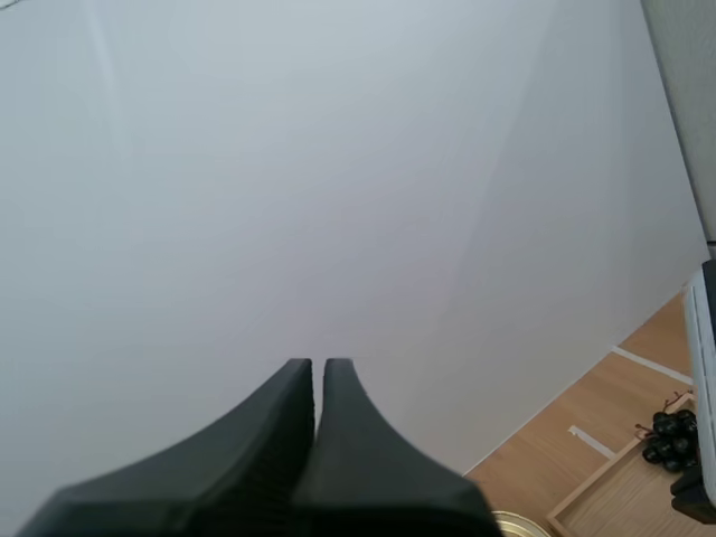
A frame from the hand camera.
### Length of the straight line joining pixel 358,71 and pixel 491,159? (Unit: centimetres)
20.9 cm

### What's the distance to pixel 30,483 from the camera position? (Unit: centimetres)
46.7 cm

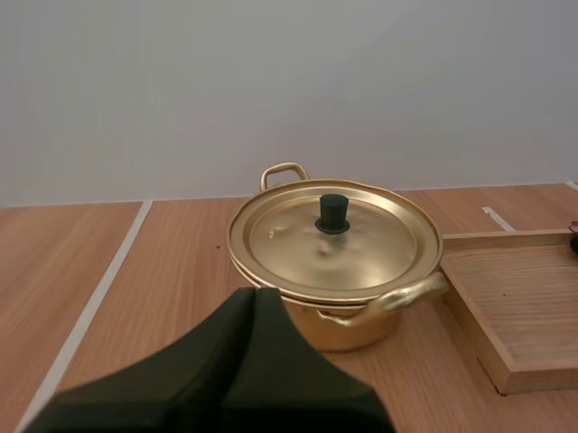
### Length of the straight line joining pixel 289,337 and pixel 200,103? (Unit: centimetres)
38.7 cm

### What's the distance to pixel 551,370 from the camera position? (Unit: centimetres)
23.0 cm

